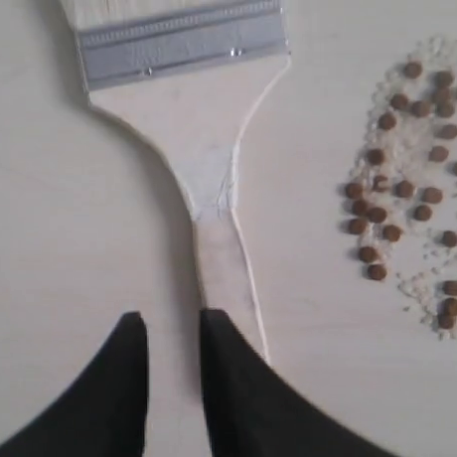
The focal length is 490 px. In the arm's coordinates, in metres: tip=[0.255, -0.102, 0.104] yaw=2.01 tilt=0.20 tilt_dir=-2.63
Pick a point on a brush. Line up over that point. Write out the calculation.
Brush: at (181, 70)
Going straight down, the gripper lands at: (174, 244)
Offset right in the picture: about 0.003 m
Offset up in the picture: about 0.082 m
Picture right, in the arm's axes = (cos(yaw), sin(yaw)) = (cos(2.01), sin(2.01)) = (-0.425, 0.905)
Picture up, in the arm's axes = (-sin(yaw), cos(yaw)) = (-0.905, -0.425)
Move = offset right * picture right + offset up * picture up = 0.003 * (-0.425, 0.905) + 0.082 * (-0.905, -0.425) = (-0.075, -0.032) m
Target = tip + move = (0.255, -0.102) + (-0.075, -0.032) = (0.180, -0.134) m
Distance to move = sqrt((-0.075)^2 + (-0.032)^2) = 0.082 m
Already lined up (within 0.02 m)? 0.082 >= 0.02, so no
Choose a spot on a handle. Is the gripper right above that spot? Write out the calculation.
Handle: at (225, 272)
Going straight down, the gripper lands at: (174, 244)
Offset right in the picture: about 0.024 m
Offset up in the picture: about -0.010 m
Picture right, in the arm's axes = (cos(yaw), sin(yaw)) = (cos(2.01), sin(2.01)) = (-0.425, 0.905)
Picture up, in the arm's axes = (-sin(yaw), cos(yaw)) = (-0.905, -0.425)
Move = offset right * picture right + offset up * picture up = 0.024 * (-0.425, 0.905) + (-0.010) * (-0.905, -0.425) = (-0.001, 0.026) m
Target = tip + move = (0.255, -0.102) + (-0.001, 0.026) = (0.254, -0.076) m
Distance to move = sqrt((-0.001)^2 + 0.026^2) = 0.026 m
Lined up (within 0.02 m)? 0.026 >= 0.02, so no
